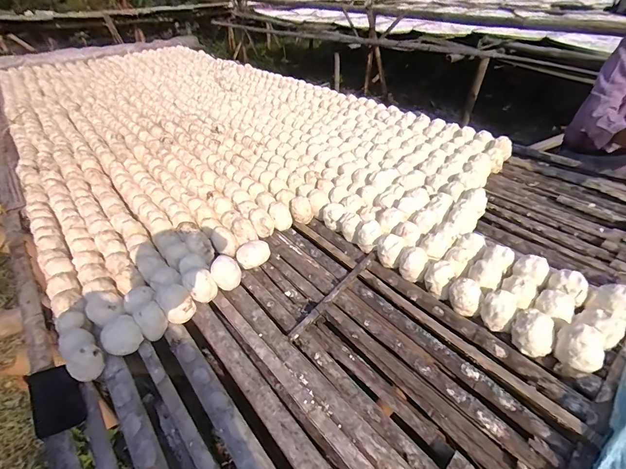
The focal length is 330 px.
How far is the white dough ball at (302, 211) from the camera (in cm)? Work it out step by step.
Opposite edges: (301, 196), (301, 223)
Physical size ≈ 10.0 cm
Size in pixels = 223 − 196 = 27 px
Distance = focal length × physical size / size in pixels = 330 × 10.0 / 27 = 122.2 cm
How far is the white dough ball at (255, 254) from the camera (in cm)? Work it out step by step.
Opposite edges: (237, 261), (268, 246)
Physical size ≈ 11.2 cm
Size in pixels = √((268 − 237)² + (261 − 246)²) = 34 px
Distance = focal length × physical size / size in pixels = 330 × 11.2 / 34 = 108.7 cm
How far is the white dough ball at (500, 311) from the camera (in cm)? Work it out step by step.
Opposite edges: (498, 289), (498, 332)
Physical size ≈ 10.5 cm
Size in pixels = 332 − 289 = 43 px
Distance = focal length × physical size / size in pixels = 330 × 10.5 / 43 = 80.6 cm
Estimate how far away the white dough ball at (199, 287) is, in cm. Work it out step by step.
Opposite edges: (190, 269), (209, 302)
Physical size ≈ 10.4 cm
Size in pixels = √((209 − 190)² + (302 − 269)²) = 38 px
Distance = focal length × physical size / size in pixels = 330 × 10.4 / 38 = 90.3 cm
